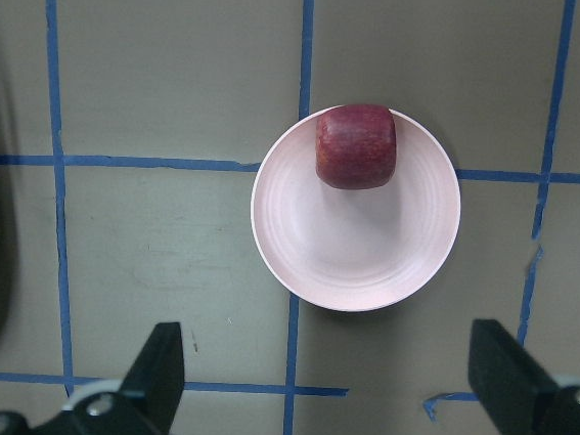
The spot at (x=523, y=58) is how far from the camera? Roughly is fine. 0.45m.
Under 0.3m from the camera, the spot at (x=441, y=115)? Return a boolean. False
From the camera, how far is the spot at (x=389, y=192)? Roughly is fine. 0.47m.
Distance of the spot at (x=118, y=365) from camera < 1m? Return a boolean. True
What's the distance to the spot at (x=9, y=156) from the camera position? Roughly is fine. 0.47m.
